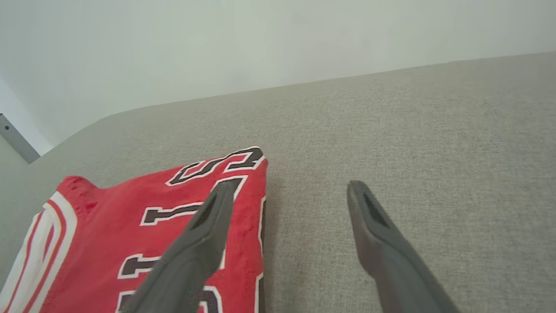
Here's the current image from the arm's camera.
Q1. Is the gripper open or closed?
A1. The gripper is open.

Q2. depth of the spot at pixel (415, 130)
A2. Approx. 0.237 m

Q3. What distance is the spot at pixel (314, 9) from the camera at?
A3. Approx. 0.552 m

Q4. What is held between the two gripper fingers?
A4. Nothing

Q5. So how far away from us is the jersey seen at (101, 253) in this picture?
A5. Approx. 0.178 m

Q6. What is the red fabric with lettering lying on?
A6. A flat greyish-beige surface

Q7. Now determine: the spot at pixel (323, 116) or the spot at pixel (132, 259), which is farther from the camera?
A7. The spot at pixel (323, 116)

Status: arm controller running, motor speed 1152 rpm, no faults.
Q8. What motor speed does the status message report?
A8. 1152 rpm

